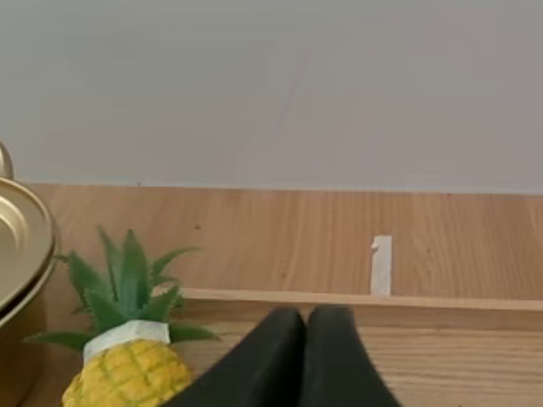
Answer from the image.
The vector from the point at (63, 135) to the pineapple located at (121, 388) has a length of thirty centimetres.
Taking depth into account, the point at (451, 381) and the point at (389, 66) are twenty-two centimetres apart.
The pineapple located at (121, 388) has a depth from the camera of twenty-eight centimetres.
The segment joining the point at (285, 226) and the point at (429, 343) has a length of sixteen centimetres.
In this photo, of the point at (389, 66) and the point at (479, 347), the one closer to the camera is the point at (479, 347).
distance from the point at (24, 331) to the point at (479, 347) is roughly twenty-two centimetres
